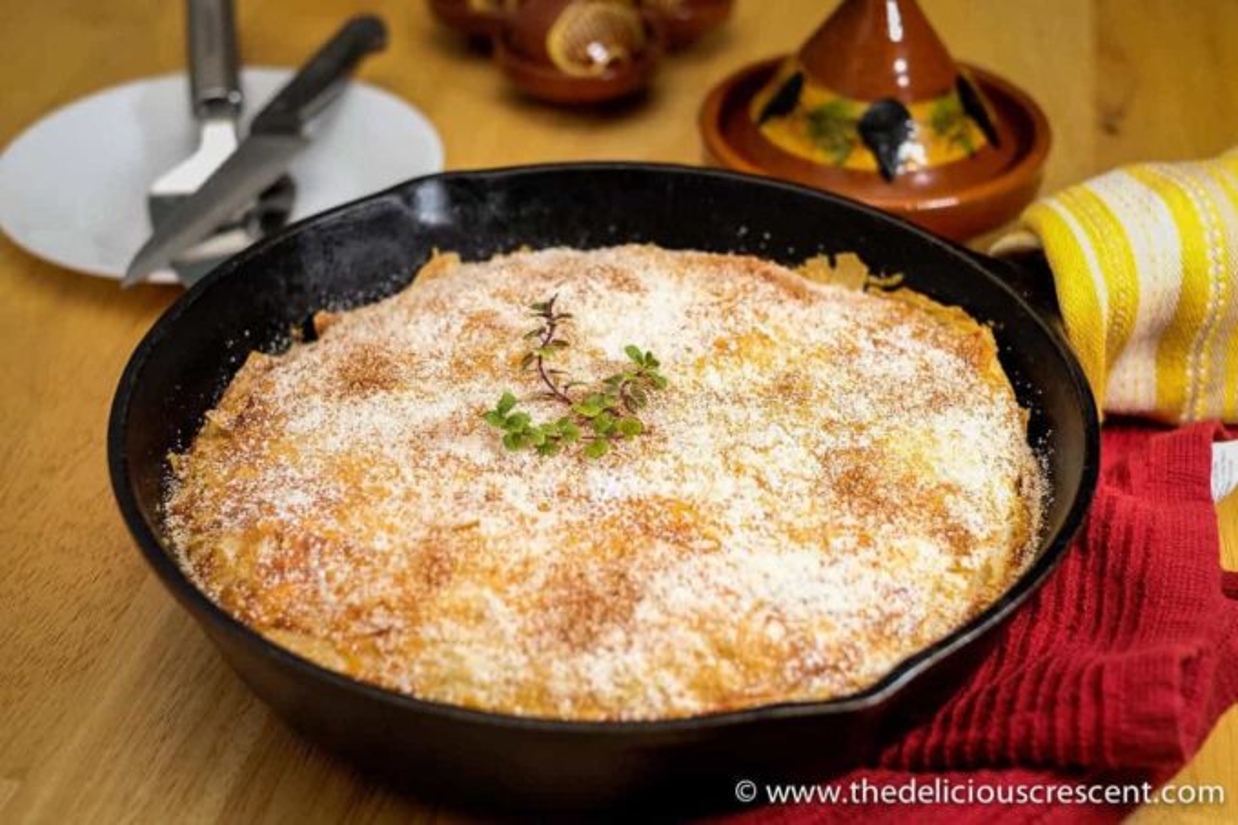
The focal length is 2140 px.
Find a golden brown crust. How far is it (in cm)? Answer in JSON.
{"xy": [647, 538], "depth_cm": 62.7}
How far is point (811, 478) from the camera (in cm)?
65.9
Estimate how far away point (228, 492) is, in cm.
66.6
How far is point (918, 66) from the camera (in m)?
0.861
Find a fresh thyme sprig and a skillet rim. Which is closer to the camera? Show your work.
Fresh thyme sprig: pixel (583, 408), depth ≈ 66.1 cm
Skillet rim: pixel (596, 729), depth ≈ 54.7 cm
Compare the depths: 54.7 < 66.1
Closer: skillet rim
